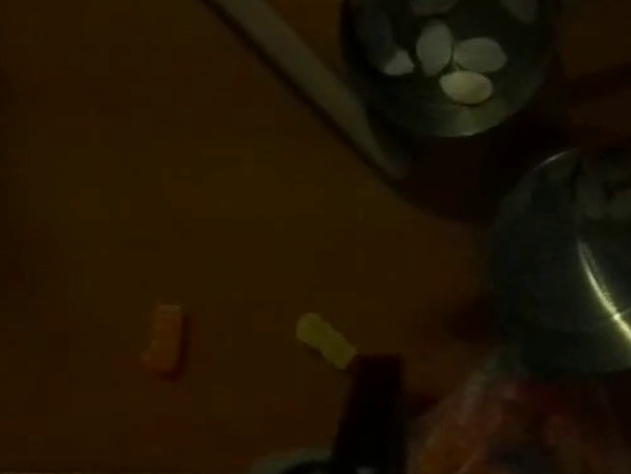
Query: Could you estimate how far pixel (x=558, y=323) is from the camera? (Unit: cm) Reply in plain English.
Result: I'd estimate 34.1cm.
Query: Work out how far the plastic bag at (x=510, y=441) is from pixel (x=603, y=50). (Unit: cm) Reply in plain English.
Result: roughly 15.5cm
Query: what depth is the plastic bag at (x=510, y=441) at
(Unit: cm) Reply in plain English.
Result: Depth: 36.2cm.
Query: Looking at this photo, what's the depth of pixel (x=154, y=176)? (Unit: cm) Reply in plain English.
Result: It's about 36.7cm away.
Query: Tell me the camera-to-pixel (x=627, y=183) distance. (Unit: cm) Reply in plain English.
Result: Close to 33.8cm.
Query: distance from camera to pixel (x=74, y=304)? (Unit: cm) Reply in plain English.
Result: It's 39.0cm away.
